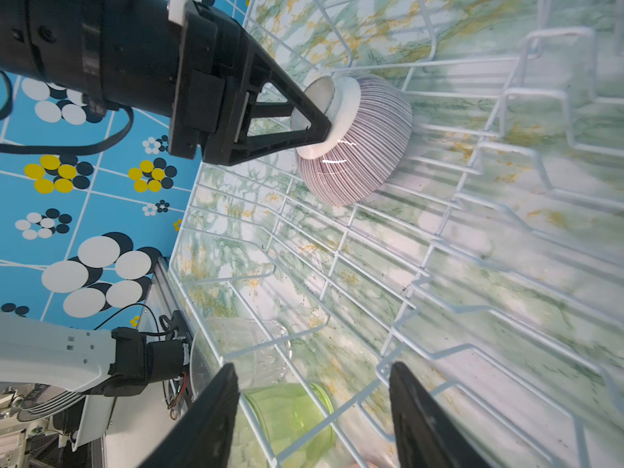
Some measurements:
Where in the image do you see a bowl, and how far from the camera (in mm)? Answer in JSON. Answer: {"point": [358, 162], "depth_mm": 193}
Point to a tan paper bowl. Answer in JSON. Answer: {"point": null}
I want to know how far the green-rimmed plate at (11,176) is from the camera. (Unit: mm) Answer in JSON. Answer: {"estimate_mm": null}
